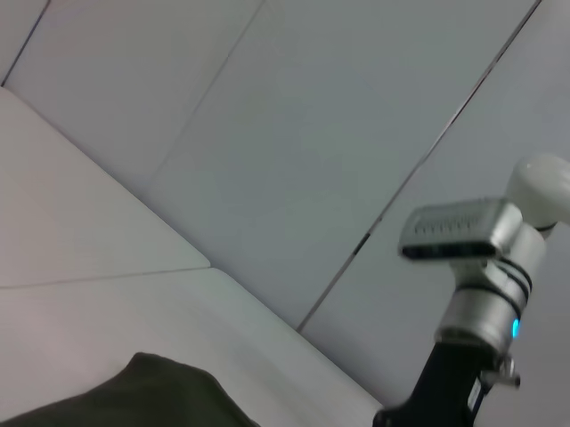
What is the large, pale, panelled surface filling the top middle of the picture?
a wall
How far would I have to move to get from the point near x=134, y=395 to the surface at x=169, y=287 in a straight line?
Best guess: 303 millimetres.
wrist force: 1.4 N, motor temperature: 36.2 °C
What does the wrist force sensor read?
The wrist force sensor reads 1.4 N.
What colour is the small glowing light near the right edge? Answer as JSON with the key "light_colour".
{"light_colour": "cyan"}
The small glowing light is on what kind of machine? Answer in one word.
Robot
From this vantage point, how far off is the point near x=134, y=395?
Around 416 millimetres.
